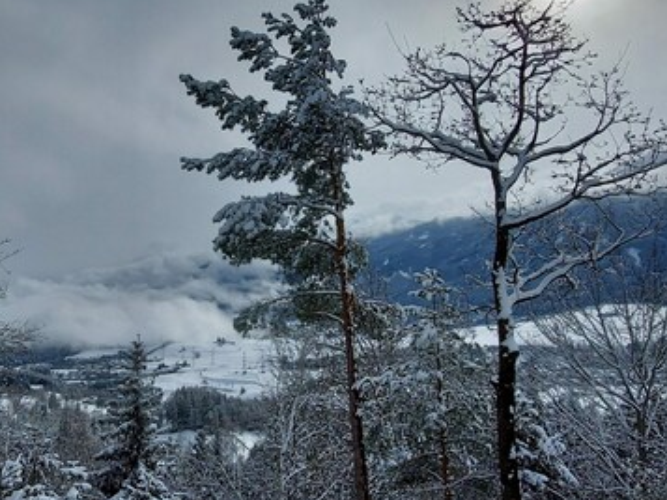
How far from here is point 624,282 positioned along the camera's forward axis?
54.0ft

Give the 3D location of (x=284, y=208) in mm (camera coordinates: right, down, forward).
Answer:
(-955, -815, 11672)

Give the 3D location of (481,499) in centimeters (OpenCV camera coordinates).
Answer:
(454, 774, 1915)

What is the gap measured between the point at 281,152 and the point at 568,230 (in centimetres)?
715

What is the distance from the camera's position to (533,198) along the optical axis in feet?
40.1

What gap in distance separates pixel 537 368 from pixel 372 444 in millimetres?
4832

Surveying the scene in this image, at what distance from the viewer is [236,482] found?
73.0 ft

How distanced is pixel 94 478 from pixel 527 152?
58.8ft

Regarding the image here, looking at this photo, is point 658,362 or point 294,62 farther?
point 658,362

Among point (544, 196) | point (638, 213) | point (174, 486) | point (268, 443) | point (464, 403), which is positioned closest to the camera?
point (544, 196)

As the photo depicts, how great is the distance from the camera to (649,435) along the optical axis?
14.7m

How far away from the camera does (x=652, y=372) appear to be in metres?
14.5

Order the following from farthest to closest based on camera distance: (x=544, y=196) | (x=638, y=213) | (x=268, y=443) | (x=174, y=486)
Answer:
(x=174, y=486)
(x=268, y=443)
(x=638, y=213)
(x=544, y=196)

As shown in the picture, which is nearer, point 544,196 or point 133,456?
point 544,196

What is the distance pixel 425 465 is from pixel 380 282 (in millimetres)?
7428

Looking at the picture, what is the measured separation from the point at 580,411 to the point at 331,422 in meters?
8.67

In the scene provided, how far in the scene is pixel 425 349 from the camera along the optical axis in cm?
1773

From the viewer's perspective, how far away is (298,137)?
11.9 m

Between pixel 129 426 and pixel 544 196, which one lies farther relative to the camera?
pixel 129 426

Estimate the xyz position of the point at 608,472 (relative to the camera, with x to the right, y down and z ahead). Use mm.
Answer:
(6245, 5108, 14345)

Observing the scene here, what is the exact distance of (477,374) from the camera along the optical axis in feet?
59.7

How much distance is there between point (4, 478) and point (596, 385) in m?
17.4

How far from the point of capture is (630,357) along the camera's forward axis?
15139 millimetres
